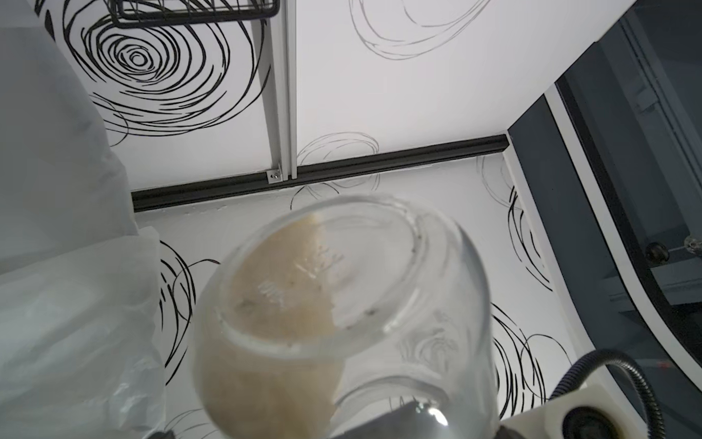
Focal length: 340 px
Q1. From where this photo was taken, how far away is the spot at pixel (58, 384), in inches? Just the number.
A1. 6.2

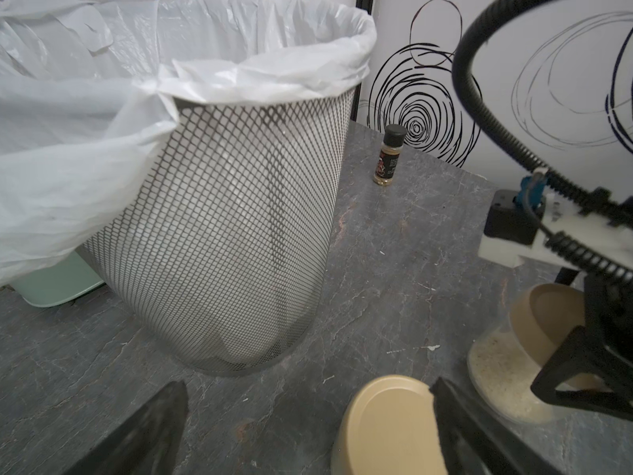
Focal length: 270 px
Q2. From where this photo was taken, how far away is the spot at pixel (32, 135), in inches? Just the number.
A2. 3.3

